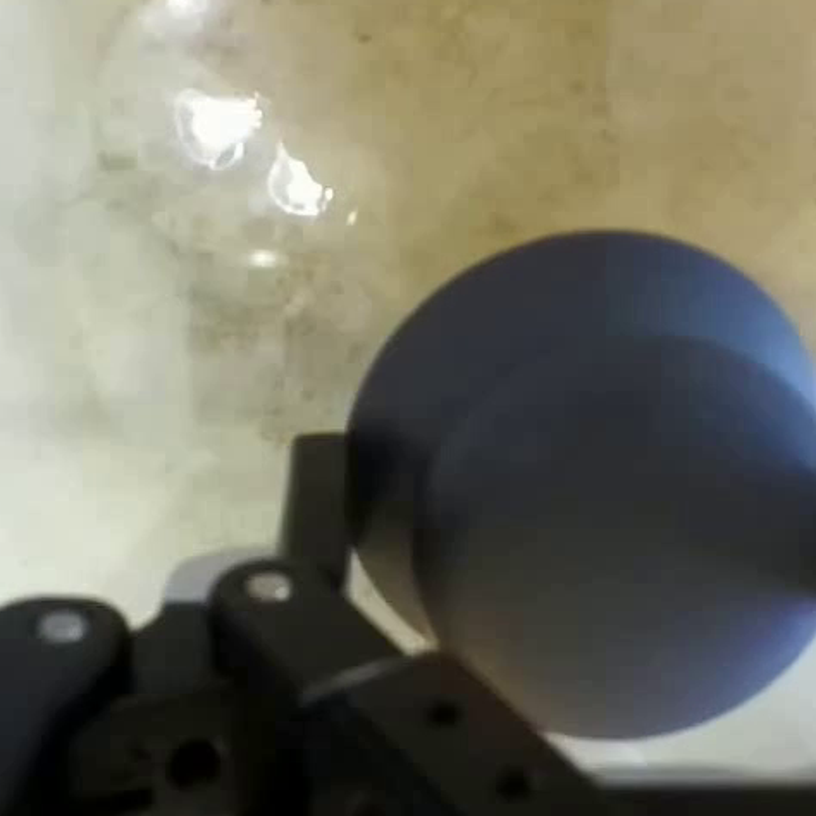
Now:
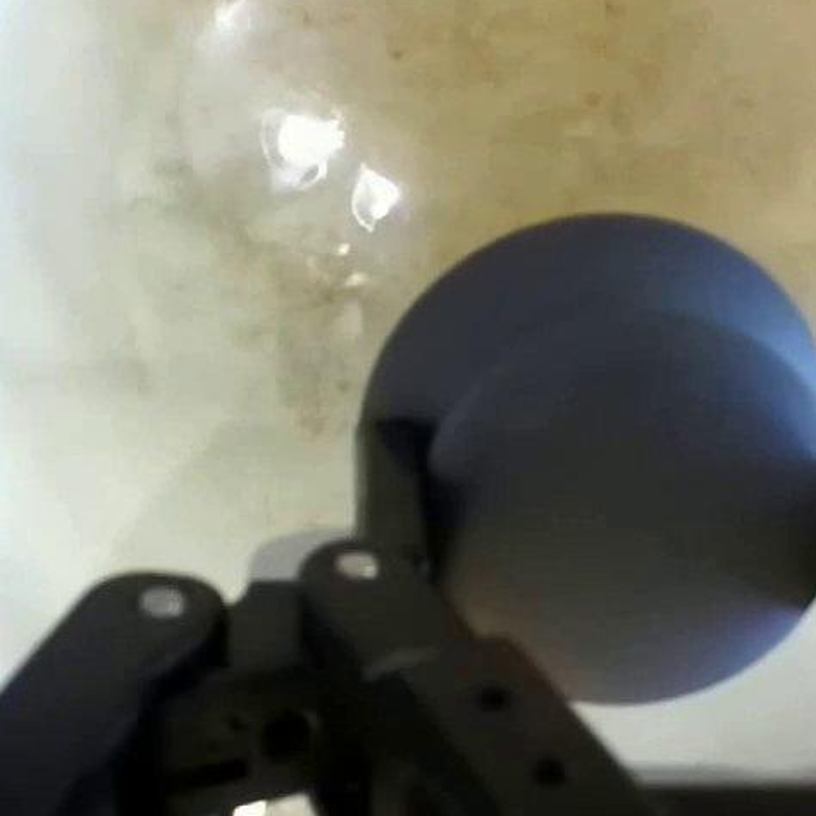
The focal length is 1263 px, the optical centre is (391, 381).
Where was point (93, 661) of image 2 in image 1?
on the gripper
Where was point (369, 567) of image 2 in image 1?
on the gripper
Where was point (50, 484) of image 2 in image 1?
out of view
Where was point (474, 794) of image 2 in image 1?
on the gripper
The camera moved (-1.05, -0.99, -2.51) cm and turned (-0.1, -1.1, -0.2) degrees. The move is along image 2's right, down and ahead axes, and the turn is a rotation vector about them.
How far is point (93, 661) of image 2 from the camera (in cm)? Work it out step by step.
Same point in image 1: it moves with the camera, so can't triangulate
Depth by eye ≈ 10.7 cm
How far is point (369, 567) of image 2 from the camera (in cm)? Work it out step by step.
Same point in image 1: it moves with the camera, so can't triangulate
Depth by eye ≈ 12.4 cm
